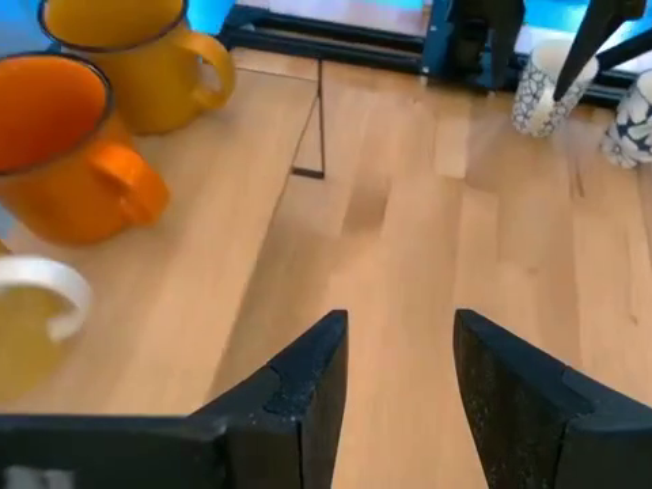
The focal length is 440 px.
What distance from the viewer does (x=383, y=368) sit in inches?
17.58

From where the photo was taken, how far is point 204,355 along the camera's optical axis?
1.014ft

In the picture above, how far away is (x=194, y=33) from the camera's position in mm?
368

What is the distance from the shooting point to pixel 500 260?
51.0cm

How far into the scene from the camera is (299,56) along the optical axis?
0.71m

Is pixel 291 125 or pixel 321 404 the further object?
pixel 291 125

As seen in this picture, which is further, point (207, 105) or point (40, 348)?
point (207, 105)

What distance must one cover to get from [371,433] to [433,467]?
0.212 ft

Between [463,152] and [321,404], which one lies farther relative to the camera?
[463,152]

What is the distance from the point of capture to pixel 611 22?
0.939 ft

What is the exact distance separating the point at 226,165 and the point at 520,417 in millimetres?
366

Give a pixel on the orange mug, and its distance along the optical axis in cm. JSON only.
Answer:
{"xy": [35, 141], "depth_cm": 34.3}

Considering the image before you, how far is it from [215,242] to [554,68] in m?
0.47

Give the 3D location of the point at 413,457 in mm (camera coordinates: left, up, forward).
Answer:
(-82, -198, 402)

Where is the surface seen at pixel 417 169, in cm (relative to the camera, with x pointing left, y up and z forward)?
(-12.4, 10.1, 58.5)

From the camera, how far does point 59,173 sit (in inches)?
11.16

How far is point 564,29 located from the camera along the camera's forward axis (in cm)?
72.4

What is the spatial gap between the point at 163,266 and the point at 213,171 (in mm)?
99
